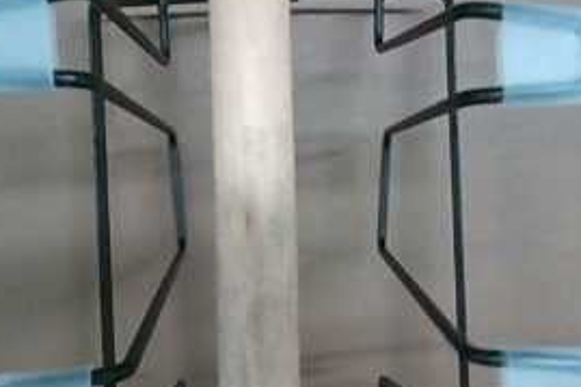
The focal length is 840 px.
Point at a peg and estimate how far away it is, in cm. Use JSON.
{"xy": [253, 135], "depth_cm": 13.7}
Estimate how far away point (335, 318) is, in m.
0.341
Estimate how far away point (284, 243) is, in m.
0.138
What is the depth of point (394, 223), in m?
0.340
